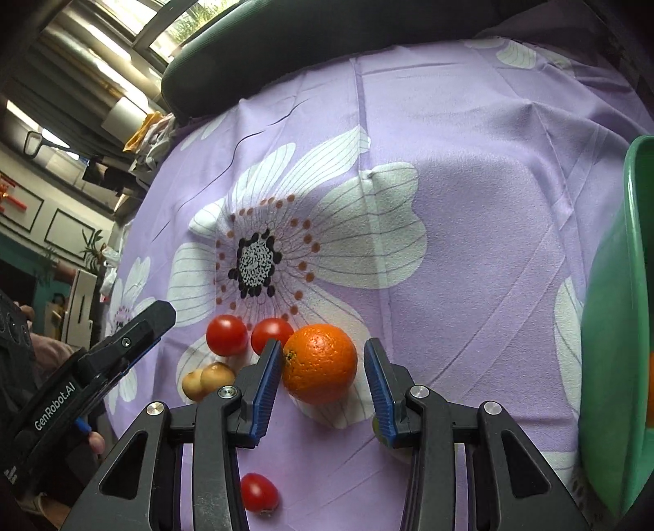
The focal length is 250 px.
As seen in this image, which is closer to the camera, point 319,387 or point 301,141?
point 319,387

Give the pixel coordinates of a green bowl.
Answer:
[613,327]

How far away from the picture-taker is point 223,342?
6.40 inches

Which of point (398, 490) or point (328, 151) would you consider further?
point (328, 151)

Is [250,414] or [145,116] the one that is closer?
[250,414]

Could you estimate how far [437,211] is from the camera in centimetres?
12.3

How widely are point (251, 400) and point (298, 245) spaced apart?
0.361 feet

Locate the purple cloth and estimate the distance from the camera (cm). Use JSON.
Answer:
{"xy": [470, 204], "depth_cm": 11.4}

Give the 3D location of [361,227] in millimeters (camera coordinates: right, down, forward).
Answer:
(20, -31, 142)

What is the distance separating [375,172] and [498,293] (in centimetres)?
9.7

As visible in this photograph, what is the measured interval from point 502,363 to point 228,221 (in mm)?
208

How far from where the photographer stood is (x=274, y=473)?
0.431 feet

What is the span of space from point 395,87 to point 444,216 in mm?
194

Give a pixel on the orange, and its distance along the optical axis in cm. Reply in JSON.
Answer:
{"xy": [320, 364], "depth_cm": 10.9}

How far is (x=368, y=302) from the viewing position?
141 millimetres

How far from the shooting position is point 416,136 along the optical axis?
16.3 cm

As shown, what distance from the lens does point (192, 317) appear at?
0.645ft

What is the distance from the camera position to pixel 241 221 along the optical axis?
0.185 m

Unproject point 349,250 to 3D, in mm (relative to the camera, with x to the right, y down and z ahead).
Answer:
(14, -18, 147)

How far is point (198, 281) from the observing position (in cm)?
20.6
